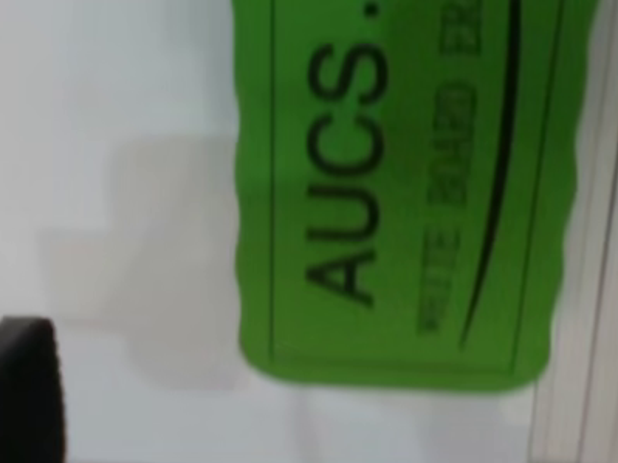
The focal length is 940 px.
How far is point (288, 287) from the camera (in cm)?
18.4
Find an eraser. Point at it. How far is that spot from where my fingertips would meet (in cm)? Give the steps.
Where the fingertips would meet: at (373, 354), depth: about 12.0 cm
Eraser: at (420, 89), depth: about 17.0 cm
Forward = object depth - fingertip depth = 17.0 - 12.0 = 5.0 cm
Right of the fingertips: about 1.0 cm
Down from the fingertips: about -3.5 cm
Total distance = sqrt(forward^2 + right^2 + down^2) = sqrt(5.0^2 + 1.0^2 + (-3.5)^2) = 6.2 cm
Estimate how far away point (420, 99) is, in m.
0.170
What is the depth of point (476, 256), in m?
0.181
